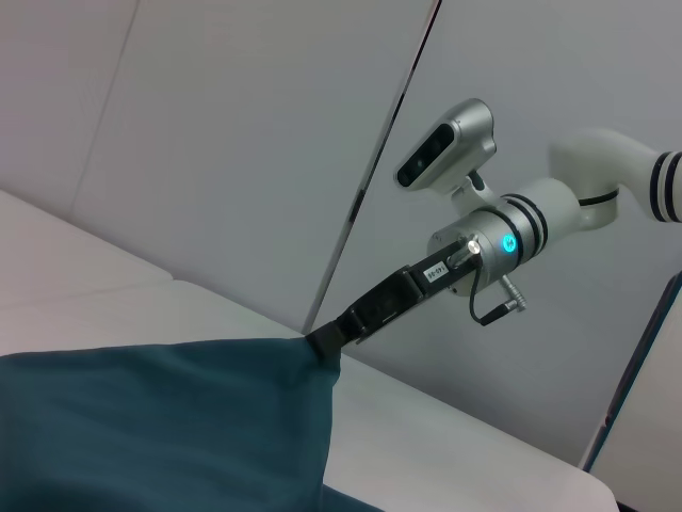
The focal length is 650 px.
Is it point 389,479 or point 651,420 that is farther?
point 651,420

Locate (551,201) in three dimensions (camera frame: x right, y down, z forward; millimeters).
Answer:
(191, -52, 575)

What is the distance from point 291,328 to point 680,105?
53.6cm

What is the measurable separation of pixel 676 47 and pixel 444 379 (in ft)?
1.543

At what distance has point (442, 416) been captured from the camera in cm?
74.3

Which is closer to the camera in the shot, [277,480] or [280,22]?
[277,480]

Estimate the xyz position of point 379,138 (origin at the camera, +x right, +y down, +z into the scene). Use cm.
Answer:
(5.9, -15.6, 82.9)

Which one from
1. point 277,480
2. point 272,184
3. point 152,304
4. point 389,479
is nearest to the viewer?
point 277,480

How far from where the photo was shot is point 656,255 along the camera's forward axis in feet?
2.493

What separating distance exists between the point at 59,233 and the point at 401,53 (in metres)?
0.499

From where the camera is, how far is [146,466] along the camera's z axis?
15.97 inches

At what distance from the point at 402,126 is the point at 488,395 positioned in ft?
1.158

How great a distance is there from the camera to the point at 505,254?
544mm

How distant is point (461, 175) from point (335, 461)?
0.272 meters

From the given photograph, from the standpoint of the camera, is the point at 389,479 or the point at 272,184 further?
the point at 272,184

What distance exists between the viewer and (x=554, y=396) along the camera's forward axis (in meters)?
0.794

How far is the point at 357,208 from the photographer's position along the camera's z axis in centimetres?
84.0

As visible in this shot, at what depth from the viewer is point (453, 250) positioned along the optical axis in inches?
20.87

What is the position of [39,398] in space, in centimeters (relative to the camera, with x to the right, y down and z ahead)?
(-19.5, 9.2, 43.6)

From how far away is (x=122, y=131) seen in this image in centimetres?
90.4

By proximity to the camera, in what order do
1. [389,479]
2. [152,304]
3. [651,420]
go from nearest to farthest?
[389,479] → [152,304] → [651,420]

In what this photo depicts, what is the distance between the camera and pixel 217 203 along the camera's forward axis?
2.886 feet

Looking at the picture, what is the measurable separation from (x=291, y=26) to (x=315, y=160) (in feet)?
0.573
